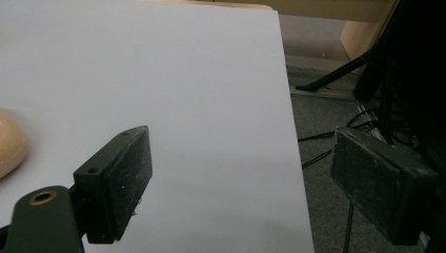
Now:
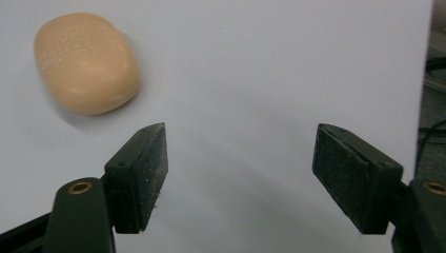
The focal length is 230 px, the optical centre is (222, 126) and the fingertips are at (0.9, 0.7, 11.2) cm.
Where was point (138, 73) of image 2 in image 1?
[22, 136]
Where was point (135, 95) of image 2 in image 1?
[24, 162]
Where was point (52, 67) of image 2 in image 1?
out of view
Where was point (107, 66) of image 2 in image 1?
out of view
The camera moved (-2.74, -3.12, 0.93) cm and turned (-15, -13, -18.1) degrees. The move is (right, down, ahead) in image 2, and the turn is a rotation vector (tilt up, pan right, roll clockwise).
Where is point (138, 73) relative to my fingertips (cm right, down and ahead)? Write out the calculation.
Same point in image 1: (22, 136)
Lens distortion: small
Corrected for the turn = (22, 136) rotated by (15, 13, 18.1) degrees = (106, 29)
Disparity in y = 29 - 73 = -44 px
Pixels from centre = 29 - 126 = -97 px
Depth = (focal length * move down - pixels from centre * move ahead) / disparity = (230 * (-3.12) - (-97) * 0.93) / (-44) = (-717.6 - (-90.21)) / (-44) = -627.39 / (-44) = 14.3 cm
Right of the camera = (x - centre x) * depth / focal length = (138 - 222) * 14.3 / 230 = -5.2 cm
Down from the camera = (y - centre y) * depth / focal length = (73 - 126) * 14.3 / 230 = -3.3 cm
Offset = (right, down, depth) - fingertips = (-5.2, -3.3, 14.3) - (0.9, 0.7, 11.2) = (-6.1, -4.0, 3.1) cm
Would closing now pinch that exact spot? no
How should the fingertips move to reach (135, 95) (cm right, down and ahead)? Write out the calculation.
Same point in image 1: (24, 162)
Lens distortion: small
Corrected for the turn = (24, 162) rotated by (15, 13, 18.1) degrees = (105, 53)
Disparity in y = 53 - 95 = -42 px
Pixels from centre = 53 - 126 = -73 px
Depth = (focal length * move down - pixels from centre * move ahead) / disparity = (230 * (-3.12) - (-73) * 0.93) / (-42) = (-717.6 - (-67.89)) / (-42) = -649.71 / (-42) = 15.5 cm
Right of the camera = (x - centre x) * depth / focal length = (135 - 222) * 15.5 / 230 = -5.9 cm
Down from the camera = (y - centre y) * depth / focal length = (95 - 126) * 15.5 / 230 = -2.1 cm
Offset = (right, down, depth) - fingertips = (-5.9, -2.1, 15.5) - (0.9, 0.7, 11.2) = (-6.8, -2.8, 4.3) cm
Would closing now pinch that exact spot? no
